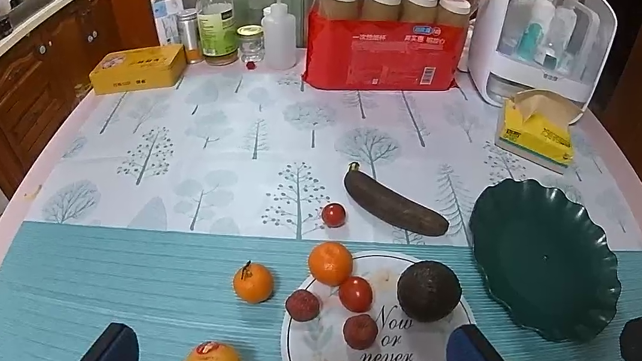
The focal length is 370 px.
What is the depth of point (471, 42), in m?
0.592
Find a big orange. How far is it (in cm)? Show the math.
Position in the image: (331, 261)
Edges: (313, 277), (347, 249)
Apparent span = sqrt((347 - 313)^2 + (277 - 249)^2) = 44 px
True span: about 4.3 cm
Depth = focal length * true span / apparent span = 370 * 4.3 / 44 = 36.2 cm
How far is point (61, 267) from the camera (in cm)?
38.5
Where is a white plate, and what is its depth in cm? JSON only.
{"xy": [411, 348], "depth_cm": 32.6}
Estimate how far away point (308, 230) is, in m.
0.417
